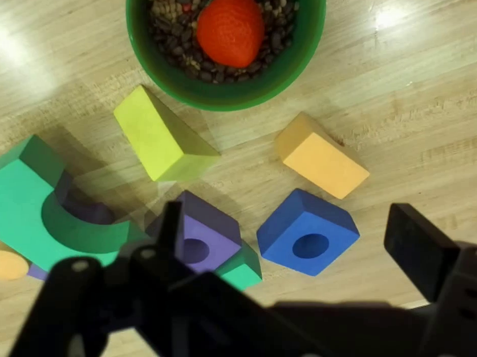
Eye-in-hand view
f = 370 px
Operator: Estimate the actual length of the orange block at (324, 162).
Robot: I make the orange block at (324, 162) about 83 mm.
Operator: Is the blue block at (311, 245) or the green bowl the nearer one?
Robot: That would be the green bowl.
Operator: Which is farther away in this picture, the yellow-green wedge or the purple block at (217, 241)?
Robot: The purple block is the more distant one.
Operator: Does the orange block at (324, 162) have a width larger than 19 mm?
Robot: Yes
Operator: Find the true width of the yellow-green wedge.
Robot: Around 52 mm across.
